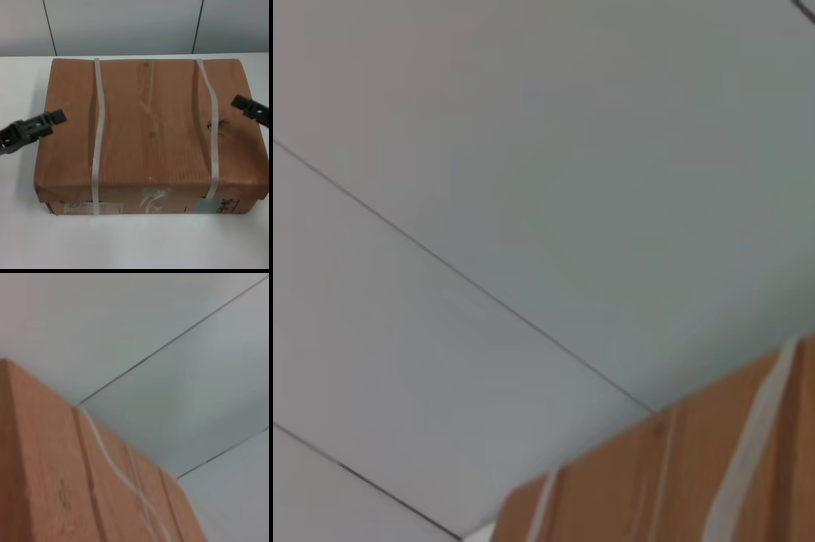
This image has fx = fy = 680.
From where the picture was taken, point (579,162) is about 64.7 centimeters away.
Taking point (757,224) as the reference, point (582,341) is farther away by 14.6 centimeters.
Going straight from point (747,72) to point (507,433) covers 53.7 centimeters.
Relative to the camera, point (507,433) is deeper than point (443,244) by 14.0 centimeters.
A straight line from point (443,244) to point (757,224) would be 32.7 centimeters long.
